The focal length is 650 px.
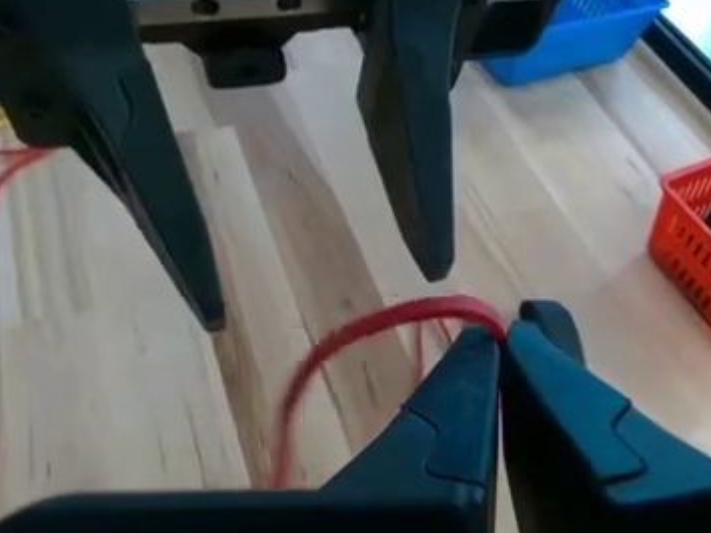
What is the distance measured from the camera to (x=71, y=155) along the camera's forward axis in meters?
0.387

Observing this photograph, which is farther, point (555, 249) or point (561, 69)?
point (561, 69)

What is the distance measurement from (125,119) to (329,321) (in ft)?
0.720

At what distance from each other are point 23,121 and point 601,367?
0.287m

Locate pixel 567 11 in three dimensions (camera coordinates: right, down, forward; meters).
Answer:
(0.186, -0.224, 0.541)

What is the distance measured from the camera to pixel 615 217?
0.401m

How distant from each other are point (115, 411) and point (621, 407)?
27.0 centimetres

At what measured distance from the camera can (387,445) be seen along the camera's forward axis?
0.065 m

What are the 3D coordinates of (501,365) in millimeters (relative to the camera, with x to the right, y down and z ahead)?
(20, 13, 85)

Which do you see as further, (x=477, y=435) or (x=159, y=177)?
(x=159, y=177)

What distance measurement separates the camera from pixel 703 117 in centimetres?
47.7

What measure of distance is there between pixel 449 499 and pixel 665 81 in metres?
0.552

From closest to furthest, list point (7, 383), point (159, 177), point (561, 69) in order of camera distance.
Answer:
point (159, 177)
point (7, 383)
point (561, 69)

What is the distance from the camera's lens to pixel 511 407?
0.273 feet

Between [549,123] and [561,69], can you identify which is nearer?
[549,123]

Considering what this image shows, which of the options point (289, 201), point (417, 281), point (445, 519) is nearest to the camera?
point (445, 519)

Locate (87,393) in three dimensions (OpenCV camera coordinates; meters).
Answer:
(-0.116, 0.055, 0.305)

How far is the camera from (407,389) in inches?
12.54

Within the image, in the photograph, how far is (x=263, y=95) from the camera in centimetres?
43.6

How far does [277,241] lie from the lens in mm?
365

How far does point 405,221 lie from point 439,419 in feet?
0.266

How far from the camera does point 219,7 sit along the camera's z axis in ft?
0.510

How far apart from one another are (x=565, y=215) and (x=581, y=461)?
360 millimetres
